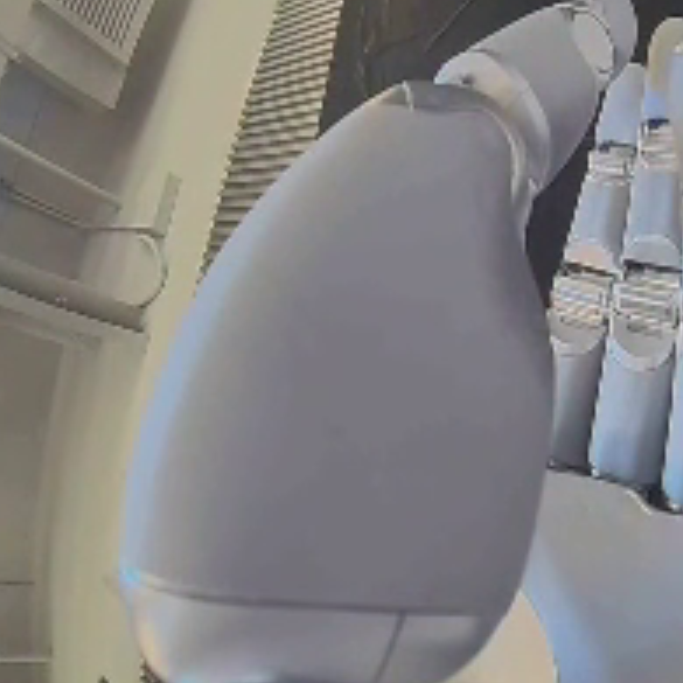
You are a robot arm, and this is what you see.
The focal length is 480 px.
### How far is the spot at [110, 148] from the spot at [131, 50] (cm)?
Approx. 34.8 cm

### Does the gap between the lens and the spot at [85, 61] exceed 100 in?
Nope

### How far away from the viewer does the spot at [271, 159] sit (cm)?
Approx. 123.3 cm

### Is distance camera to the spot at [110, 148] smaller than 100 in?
Yep

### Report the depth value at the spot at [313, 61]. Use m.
Approx. 1.182 m

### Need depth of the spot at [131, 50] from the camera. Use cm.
Approx. 182.0 cm

